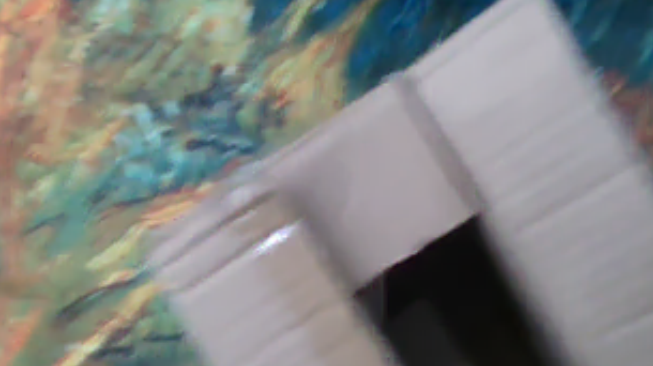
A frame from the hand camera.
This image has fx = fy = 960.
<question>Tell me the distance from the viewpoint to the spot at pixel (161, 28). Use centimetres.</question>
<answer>48.8 cm</answer>
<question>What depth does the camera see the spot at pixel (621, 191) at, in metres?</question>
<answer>0.306 m</answer>
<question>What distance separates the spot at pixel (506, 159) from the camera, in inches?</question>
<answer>12.8 in</answer>
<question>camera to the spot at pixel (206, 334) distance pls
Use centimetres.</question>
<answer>33.6 cm</answer>
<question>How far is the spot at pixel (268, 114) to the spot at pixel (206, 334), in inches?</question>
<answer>6.8 in</answer>
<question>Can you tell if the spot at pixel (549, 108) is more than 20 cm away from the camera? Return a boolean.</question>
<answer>true</answer>
